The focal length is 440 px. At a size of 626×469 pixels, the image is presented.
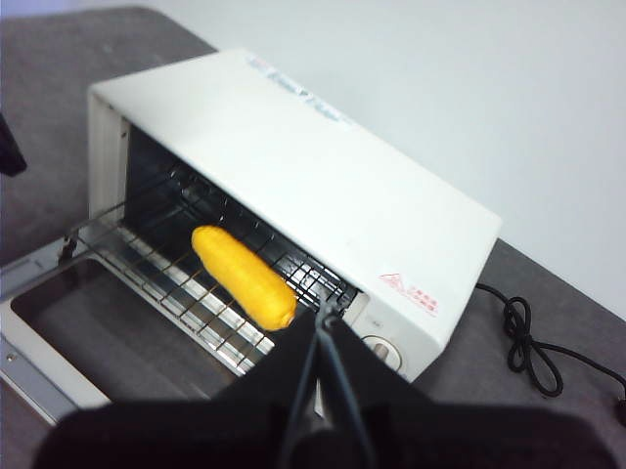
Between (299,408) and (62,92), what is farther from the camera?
(62,92)

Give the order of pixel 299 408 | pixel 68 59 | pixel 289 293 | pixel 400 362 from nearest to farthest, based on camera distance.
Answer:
pixel 299 408, pixel 400 362, pixel 289 293, pixel 68 59

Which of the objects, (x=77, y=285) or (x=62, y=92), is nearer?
(x=77, y=285)

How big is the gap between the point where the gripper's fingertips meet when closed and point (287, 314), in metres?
0.27

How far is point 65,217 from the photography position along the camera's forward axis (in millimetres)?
525

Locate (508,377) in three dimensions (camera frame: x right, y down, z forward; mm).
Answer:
(251, 194, 595)

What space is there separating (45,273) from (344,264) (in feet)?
0.98

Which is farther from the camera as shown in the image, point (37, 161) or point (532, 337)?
point (532, 337)

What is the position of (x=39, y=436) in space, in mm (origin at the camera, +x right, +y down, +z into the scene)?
(-234, 170, 366)

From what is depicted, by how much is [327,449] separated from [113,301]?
0.44 metres

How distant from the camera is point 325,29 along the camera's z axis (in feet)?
2.65

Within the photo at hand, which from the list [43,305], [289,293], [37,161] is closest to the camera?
[289,293]

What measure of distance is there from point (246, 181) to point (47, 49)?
1.995ft

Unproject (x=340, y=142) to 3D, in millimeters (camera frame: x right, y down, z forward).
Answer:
(21, -94, 457)

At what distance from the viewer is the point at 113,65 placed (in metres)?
0.78

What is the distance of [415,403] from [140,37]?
3.204 feet

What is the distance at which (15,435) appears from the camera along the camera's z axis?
360mm

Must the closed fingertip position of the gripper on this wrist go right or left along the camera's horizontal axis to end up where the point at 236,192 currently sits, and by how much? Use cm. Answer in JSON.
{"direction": "left", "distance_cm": 6.7}

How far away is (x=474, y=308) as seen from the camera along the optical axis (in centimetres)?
66.8

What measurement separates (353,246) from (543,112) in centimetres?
50.6

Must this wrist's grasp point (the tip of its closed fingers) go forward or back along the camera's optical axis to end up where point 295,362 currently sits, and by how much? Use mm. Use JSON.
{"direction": "back", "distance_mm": 40}

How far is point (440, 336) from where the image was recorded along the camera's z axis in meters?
0.32

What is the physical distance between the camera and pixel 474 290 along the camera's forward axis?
69.5 centimetres

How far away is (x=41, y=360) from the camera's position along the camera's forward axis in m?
0.37

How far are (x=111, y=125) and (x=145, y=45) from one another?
0.56 m

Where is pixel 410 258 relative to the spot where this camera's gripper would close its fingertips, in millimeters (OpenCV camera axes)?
(74, -5, 232)

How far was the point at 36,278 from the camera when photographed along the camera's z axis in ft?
1.39
